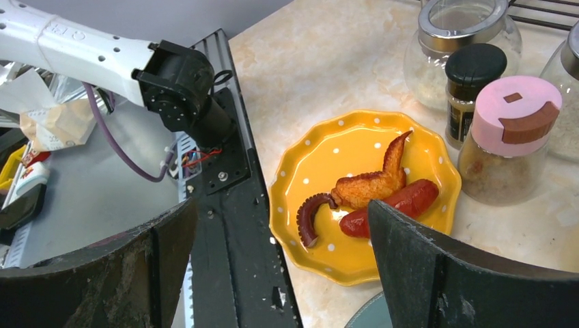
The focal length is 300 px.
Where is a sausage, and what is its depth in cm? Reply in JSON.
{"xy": [413, 199], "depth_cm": 26.0}
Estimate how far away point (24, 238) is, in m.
0.542
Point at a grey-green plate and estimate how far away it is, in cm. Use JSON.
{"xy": [373, 314], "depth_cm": 24.5}
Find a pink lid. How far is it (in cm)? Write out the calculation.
Position in the image: (519, 100)
Edges: (501, 155), (527, 76)
Apparent size = sqrt((527 - 501)**2 + (155 - 76)**2) = 83 px
Real size ~ 5.5 cm
Distance = focal length * real size / apparent size = 300 * 5.5 / 83 = 19.9 cm
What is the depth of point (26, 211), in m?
0.561
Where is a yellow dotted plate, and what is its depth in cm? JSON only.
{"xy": [341, 149], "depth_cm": 35.1}
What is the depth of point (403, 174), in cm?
29.1
